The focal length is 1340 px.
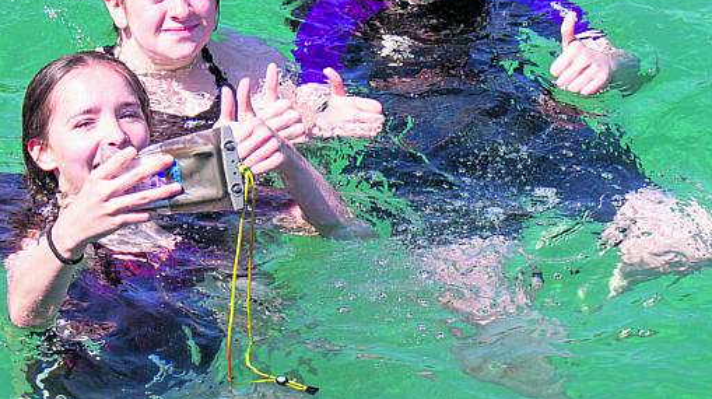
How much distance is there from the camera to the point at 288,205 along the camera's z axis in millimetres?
4503

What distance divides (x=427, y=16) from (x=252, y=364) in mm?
1829

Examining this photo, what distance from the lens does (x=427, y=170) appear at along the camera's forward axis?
15.8 feet

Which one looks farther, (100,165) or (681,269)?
(681,269)

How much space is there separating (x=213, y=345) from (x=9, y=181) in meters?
0.91

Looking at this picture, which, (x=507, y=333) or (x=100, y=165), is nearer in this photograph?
(x=100, y=165)

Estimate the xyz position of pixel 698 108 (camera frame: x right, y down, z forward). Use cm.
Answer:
(146, -39, 577)

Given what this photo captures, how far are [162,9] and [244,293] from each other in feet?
3.57

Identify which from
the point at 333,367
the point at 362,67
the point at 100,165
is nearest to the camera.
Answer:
the point at 100,165

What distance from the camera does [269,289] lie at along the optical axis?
4.41 m

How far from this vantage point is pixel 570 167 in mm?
4800

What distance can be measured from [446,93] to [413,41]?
33cm

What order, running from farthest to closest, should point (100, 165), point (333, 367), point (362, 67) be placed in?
point (362, 67) > point (333, 367) > point (100, 165)

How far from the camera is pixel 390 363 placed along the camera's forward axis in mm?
4249

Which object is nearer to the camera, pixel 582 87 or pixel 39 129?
pixel 39 129

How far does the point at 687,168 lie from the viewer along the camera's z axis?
534 cm

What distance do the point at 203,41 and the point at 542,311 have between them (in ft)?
4.95

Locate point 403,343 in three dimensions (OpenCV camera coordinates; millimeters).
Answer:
(152, 462, 4302)

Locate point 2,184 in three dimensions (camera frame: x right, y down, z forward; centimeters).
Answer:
(-115, -5, 434)

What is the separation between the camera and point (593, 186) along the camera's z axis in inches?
187

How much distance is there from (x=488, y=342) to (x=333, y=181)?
2.94 feet

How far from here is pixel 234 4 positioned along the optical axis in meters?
6.51

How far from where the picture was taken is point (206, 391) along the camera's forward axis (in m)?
4.04
